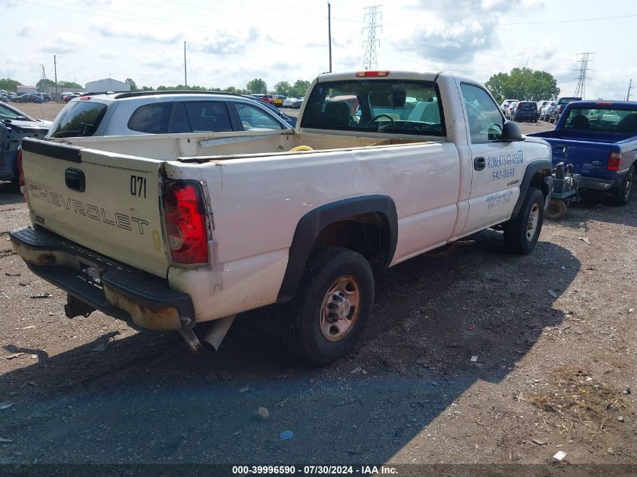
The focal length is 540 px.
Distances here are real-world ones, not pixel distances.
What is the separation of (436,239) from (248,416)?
2338 millimetres

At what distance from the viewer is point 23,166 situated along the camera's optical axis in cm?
388

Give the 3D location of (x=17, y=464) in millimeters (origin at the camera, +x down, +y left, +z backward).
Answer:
(1156, 1538, -2754)

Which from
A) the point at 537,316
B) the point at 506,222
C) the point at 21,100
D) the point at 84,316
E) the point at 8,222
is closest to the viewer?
the point at 84,316

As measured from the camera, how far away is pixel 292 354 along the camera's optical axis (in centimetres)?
367

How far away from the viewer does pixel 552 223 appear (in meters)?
8.52

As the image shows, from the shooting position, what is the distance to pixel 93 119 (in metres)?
6.87

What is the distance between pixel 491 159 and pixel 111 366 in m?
3.82

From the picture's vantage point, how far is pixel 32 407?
10.7 feet

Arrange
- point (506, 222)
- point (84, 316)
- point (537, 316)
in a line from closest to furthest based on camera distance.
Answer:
1. point (84, 316)
2. point (537, 316)
3. point (506, 222)

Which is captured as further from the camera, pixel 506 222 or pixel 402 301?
pixel 506 222

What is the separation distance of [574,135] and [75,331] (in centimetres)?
991

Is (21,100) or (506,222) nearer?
(506,222)

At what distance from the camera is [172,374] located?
12.1 feet

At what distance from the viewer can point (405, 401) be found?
11.2ft

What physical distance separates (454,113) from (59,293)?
157 inches

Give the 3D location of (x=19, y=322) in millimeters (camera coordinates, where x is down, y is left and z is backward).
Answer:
(694, 2462, -4430)

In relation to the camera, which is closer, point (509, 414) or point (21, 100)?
point (509, 414)

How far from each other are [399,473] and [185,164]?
1.93 meters

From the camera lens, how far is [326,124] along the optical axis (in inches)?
223

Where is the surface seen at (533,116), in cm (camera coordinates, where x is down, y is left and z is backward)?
(-907, -1596, -4000)

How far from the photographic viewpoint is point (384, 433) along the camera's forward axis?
122 inches

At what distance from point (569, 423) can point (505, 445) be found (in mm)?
511
